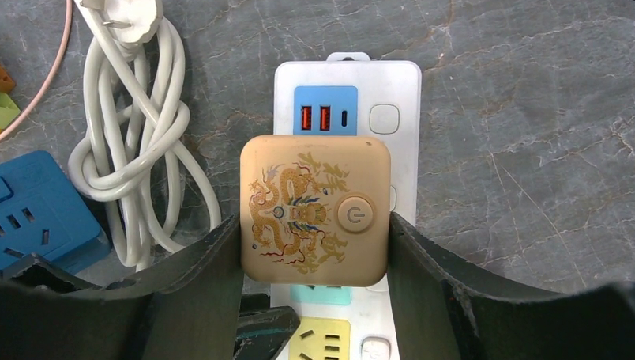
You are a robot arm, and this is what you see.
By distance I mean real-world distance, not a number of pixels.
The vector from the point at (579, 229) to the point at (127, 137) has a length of 28.0 cm.
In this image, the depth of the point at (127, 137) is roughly 21.5 cm.
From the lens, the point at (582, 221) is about 19.7 cm away.
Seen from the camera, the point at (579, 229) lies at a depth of 19.7 cm.
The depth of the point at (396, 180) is 18.0 cm.
